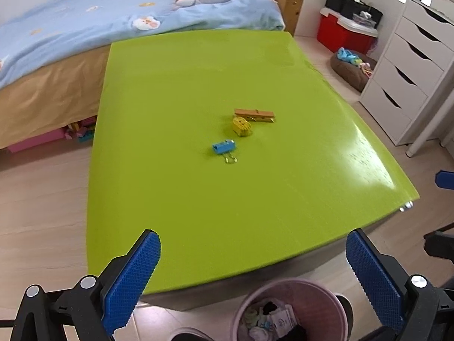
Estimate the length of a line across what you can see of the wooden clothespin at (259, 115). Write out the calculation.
Actual span: about 6.1 cm
Endpoints: (234, 113), (275, 117)
Span in the image = sqrt((275 - 234)^2 + (117 - 113)^2) = 41 px
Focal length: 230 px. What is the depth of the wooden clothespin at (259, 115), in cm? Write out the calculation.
Depth = focal length * actual span / span in the image = 230 * 6.1 / 41 = 34.2 cm
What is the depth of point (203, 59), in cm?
43.0
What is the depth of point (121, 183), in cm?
23.9
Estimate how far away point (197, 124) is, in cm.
31.4
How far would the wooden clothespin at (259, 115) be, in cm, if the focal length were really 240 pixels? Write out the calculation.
Depth = focal length * actual span / span in the image = 240 * 6.1 / 41 = 35.7 cm
